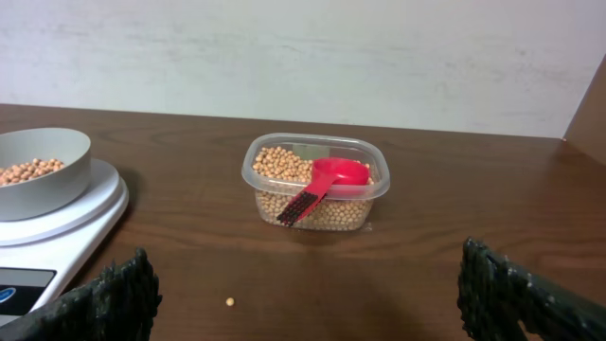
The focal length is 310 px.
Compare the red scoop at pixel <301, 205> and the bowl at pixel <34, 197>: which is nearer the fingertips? red scoop
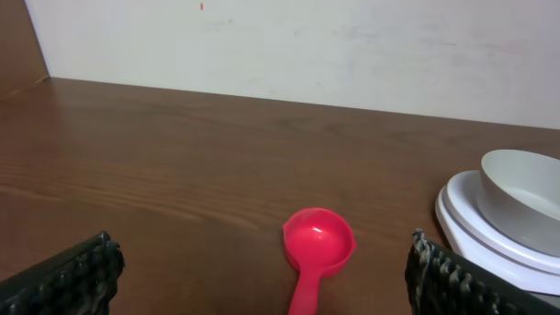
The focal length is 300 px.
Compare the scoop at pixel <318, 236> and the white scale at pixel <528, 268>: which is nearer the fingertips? scoop
